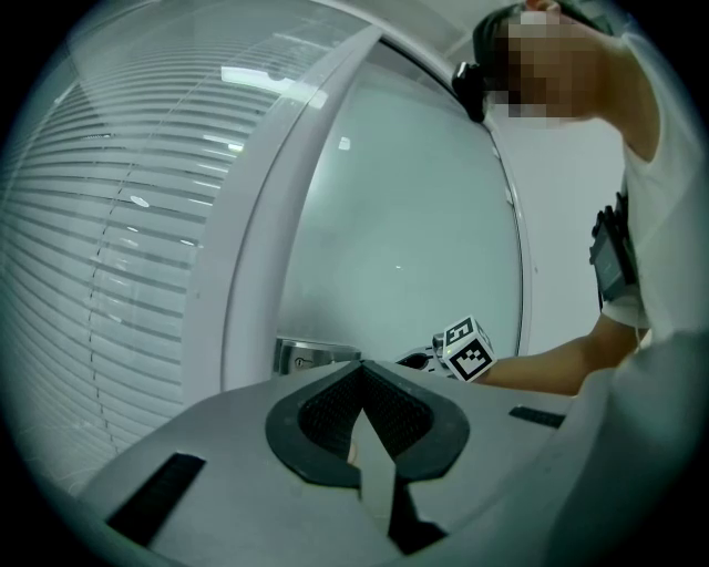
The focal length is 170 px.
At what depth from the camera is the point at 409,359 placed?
0.304 m

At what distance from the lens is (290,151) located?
123mm

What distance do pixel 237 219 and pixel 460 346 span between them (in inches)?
11.65

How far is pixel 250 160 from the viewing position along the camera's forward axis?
0.369ft

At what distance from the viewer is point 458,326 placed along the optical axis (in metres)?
0.258

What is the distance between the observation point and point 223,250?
0.104m

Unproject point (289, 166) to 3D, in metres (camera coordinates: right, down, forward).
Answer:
(-0.058, -0.101, 0.122)

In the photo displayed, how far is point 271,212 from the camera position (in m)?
0.116

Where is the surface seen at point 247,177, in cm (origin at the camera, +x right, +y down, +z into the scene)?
(-9.1, -8.8, 11.1)

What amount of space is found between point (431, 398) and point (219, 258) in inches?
6.20

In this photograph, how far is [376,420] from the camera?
3.64 inches

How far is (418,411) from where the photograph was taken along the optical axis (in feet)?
0.201

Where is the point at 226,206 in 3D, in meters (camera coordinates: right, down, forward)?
(-0.103, -0.060, 0.106)

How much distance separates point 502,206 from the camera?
519mm
